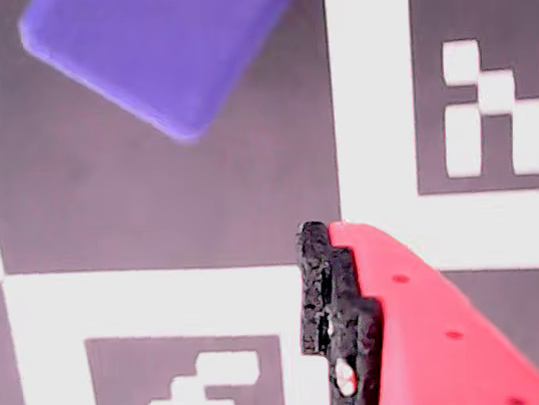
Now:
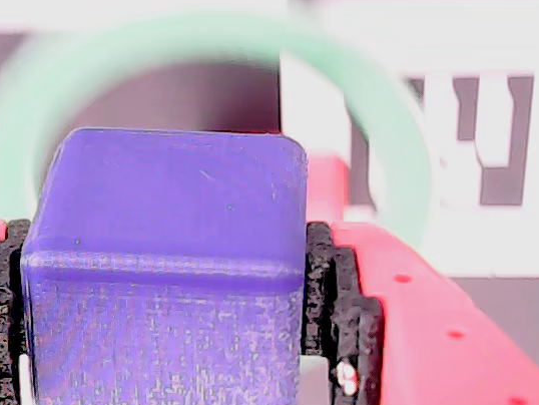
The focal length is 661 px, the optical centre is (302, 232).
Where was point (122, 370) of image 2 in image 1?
out of view
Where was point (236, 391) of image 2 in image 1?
out of view
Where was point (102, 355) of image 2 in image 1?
out of view
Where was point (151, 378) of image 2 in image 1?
out of view
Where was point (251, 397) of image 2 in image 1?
out of view
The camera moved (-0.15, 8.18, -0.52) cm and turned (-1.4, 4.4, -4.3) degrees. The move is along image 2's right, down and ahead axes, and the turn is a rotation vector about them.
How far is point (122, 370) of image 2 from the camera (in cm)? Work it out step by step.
Match in image 1: out of view, so can't triangulate
Depth ~ 10.0 cm
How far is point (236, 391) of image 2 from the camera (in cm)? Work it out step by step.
Match in image 1: out of view, so can't triangulate
Depth ~ 10.2 cm
